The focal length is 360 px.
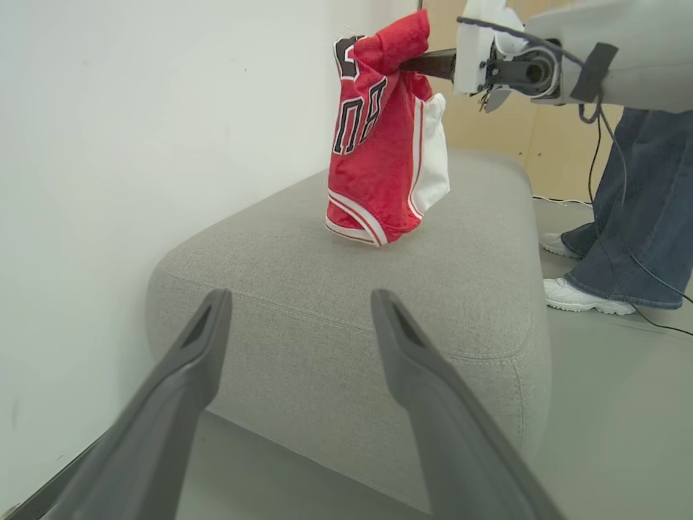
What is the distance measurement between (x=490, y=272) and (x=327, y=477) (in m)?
0.420

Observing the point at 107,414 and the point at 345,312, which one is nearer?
the point at 345,312

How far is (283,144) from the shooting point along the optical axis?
0.865 metres

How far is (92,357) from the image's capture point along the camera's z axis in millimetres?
524

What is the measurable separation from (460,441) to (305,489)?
0.611 m

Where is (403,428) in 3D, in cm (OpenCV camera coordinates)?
(5.9, 17.8, 38.5)

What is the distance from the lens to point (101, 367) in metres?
0.543

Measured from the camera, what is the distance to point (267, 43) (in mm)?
726

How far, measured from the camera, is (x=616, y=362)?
2.846 feet

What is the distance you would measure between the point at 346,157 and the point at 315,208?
0.228 meters

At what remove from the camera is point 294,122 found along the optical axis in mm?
886

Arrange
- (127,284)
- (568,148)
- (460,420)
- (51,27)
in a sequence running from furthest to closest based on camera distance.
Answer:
(568,148)
(127,284)
(51,27)
(460,420)

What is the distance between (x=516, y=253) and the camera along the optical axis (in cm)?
51.5

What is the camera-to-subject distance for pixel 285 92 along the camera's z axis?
2.696 feet

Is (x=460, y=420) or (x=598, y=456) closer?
(x=460, y=420)

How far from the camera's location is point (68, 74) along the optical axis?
1.310 feet

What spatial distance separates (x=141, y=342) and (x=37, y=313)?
0.652 feet

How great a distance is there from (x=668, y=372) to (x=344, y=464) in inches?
32.47

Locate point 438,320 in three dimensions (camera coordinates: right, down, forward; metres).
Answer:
(0.096, 0.064, 0.387)

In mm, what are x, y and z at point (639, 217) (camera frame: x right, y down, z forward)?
(704, -102, 899)

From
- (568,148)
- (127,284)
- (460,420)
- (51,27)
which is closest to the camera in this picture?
(460,420)

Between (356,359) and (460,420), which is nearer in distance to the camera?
(460,420)

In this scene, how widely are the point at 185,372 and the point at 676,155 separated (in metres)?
1.087
